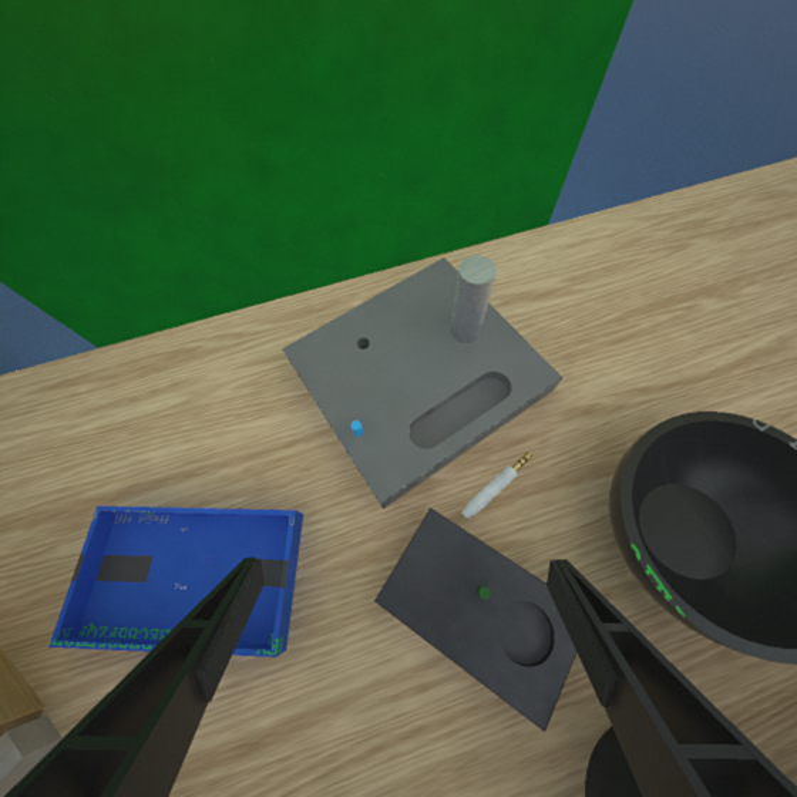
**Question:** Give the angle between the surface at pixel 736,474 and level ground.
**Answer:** about 48 degrees

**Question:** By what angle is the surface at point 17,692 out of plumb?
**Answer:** about 0 degrees

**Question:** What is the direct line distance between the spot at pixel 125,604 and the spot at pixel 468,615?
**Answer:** about 0.166 meters

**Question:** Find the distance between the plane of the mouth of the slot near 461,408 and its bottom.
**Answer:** about 0.008 meters

